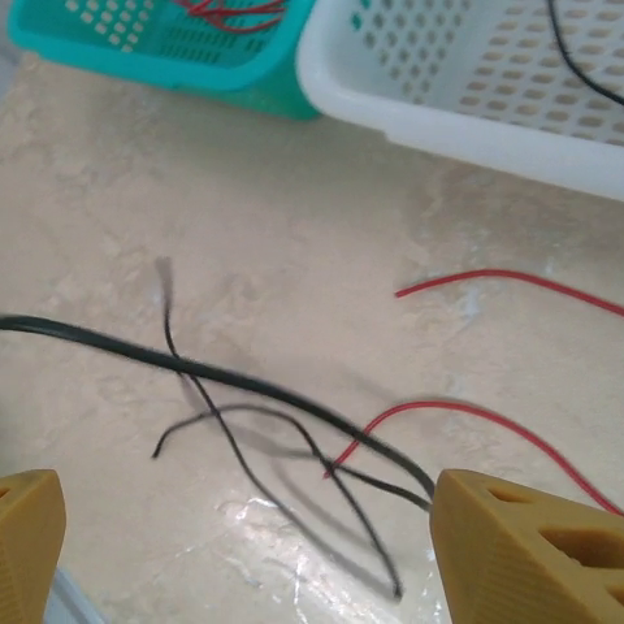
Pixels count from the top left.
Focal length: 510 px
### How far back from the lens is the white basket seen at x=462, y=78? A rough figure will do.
12 in

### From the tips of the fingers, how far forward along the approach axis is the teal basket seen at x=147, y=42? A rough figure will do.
17 in

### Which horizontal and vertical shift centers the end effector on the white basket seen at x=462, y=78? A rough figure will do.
right: 5 in and up: 2 in

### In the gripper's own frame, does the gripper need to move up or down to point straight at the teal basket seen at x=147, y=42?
up

